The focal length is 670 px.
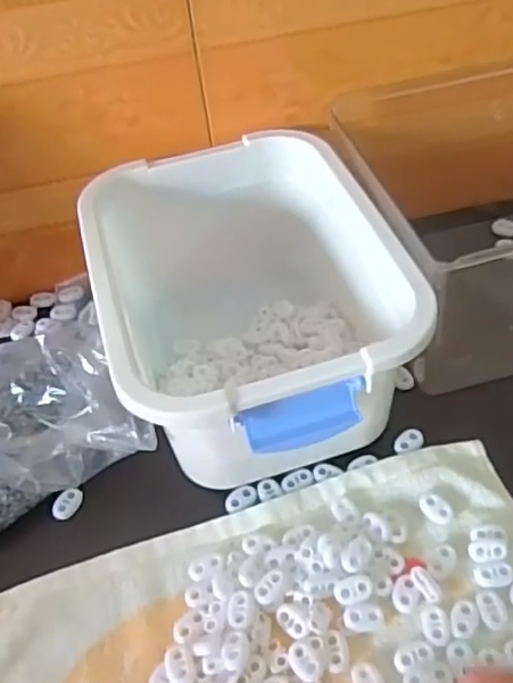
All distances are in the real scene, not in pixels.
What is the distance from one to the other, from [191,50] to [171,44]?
0.051ft

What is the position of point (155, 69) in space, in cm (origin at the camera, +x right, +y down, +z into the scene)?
(-7.3, -19.8, 49.1)

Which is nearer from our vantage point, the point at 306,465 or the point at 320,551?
the point at 320,551

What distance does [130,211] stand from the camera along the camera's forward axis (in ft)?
1.72

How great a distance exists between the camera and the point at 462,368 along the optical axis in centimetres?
50.0

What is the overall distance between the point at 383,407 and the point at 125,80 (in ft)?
0.98

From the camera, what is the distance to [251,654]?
1.217ft

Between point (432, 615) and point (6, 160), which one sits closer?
point (432, 615)

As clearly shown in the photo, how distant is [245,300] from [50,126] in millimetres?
201

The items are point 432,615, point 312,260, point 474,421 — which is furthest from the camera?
point 312,260

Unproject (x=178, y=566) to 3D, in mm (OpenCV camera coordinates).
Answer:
(-49, 140, 416)

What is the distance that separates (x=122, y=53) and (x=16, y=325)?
9.57 inches

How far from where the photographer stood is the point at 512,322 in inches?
20.95

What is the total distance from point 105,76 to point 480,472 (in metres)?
0.38

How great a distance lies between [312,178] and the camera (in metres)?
0.51

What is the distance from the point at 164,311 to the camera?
559 mm

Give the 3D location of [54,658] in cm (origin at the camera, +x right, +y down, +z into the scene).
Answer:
(-11.6, 18.2, 38.6)

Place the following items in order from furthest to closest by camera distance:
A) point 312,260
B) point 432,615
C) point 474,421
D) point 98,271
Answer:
point 312,260, point 474,421, point 98,271, point 432,615

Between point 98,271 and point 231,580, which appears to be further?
point 98,271

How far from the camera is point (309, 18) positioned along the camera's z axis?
489 mm

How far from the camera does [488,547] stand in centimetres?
39.7

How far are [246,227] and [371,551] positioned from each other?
278mm

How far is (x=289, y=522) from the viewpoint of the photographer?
428 mm
